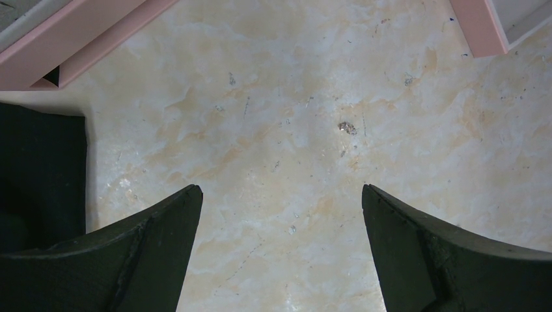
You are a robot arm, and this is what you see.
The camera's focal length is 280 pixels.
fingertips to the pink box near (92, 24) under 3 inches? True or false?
false

